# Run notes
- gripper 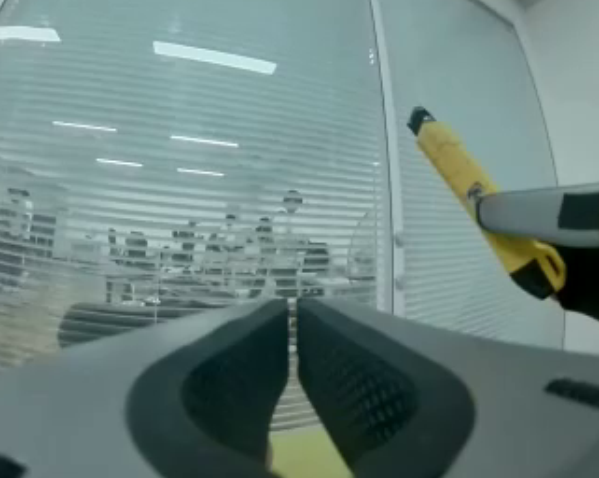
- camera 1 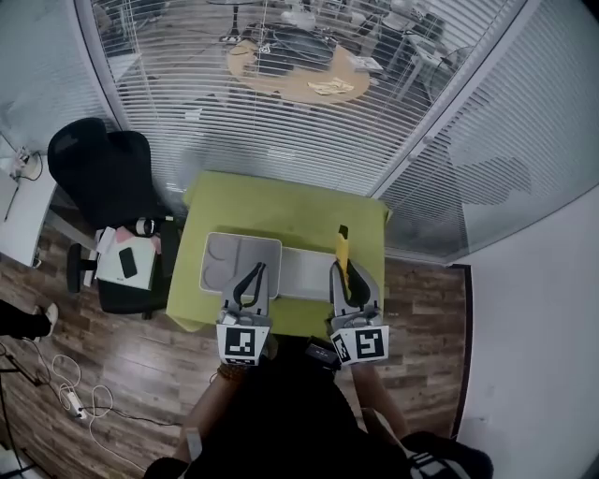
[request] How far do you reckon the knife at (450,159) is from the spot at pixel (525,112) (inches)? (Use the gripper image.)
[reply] ~50.1 inches
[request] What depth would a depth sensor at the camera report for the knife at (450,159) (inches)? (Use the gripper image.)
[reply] Roughly 7.2 inches from the viewpoint.
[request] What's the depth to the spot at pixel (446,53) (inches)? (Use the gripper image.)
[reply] It's 31.1 inches away.
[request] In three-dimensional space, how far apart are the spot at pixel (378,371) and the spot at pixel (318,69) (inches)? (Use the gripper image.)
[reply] I'd say 28.0 inches.
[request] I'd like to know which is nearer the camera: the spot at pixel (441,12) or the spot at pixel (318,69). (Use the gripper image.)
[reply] The spot at pixel (318,69) is closer to the camera.
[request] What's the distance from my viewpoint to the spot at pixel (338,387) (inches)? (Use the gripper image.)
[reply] Maybe 3.8 inches.
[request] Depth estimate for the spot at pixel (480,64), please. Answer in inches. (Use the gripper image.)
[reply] About 34.0 inches.
